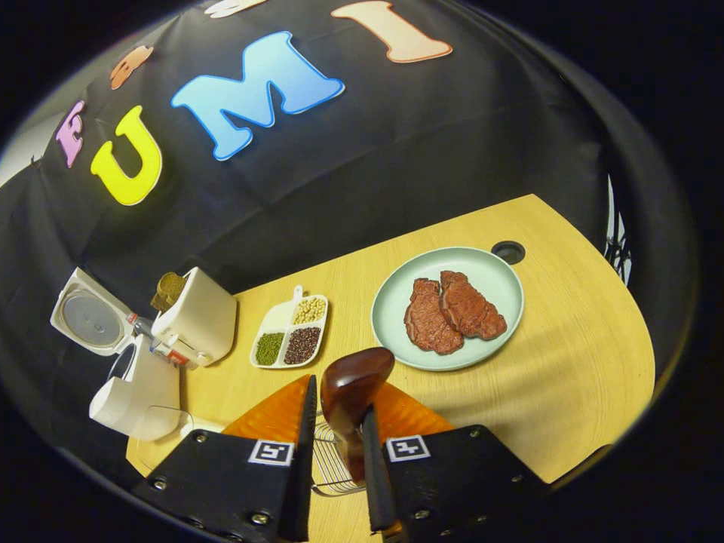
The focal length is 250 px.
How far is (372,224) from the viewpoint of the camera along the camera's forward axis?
56.5 cm

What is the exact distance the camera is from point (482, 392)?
20.8 centimetres

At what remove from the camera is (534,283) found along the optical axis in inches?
10.67

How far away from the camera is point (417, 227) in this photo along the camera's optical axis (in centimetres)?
56.4

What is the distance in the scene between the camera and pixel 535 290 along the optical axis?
0.866ft

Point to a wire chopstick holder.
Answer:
[329,464]

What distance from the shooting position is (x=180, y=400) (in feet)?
1.23

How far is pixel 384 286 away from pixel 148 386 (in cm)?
52.0

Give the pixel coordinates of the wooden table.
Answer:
(563, 376)

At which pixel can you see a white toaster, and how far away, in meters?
(196, 317), 0.395 meters

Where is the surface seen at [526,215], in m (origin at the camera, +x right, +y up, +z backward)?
(0.316, 0.120, -0.367)

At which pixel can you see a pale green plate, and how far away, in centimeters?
[496, 271], 30.3 centimeters

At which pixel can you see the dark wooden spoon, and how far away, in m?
(357, 376), 0.088 m

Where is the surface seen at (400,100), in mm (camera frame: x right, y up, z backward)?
(95, 392, -369)

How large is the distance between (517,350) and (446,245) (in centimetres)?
24.4

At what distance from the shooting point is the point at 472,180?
475mm

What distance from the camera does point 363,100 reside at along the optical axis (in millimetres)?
373

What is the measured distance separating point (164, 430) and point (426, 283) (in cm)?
59.0

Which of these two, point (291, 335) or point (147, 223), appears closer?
point (291, 335)

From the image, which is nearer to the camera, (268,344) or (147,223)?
(268,344)

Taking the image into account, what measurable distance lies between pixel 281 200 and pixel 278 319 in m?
0.31

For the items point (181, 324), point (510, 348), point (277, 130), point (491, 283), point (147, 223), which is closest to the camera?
point (510, 348)
